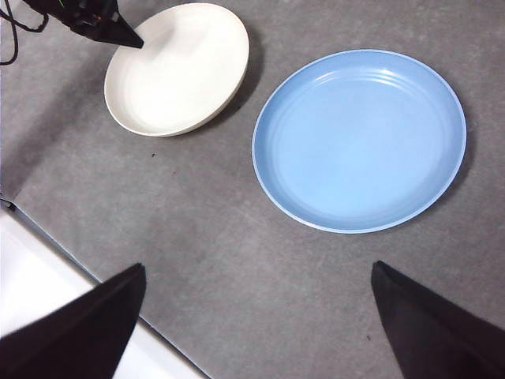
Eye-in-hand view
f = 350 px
Q: Check whether the width of the blue plate seen at (360, 137) is under 9 cm. Answer yes or no.
A: no
Q: which one closer to camera, the blue plate seen at (360, 137) or the white plate seen at (167, 87)?
A: blue plate
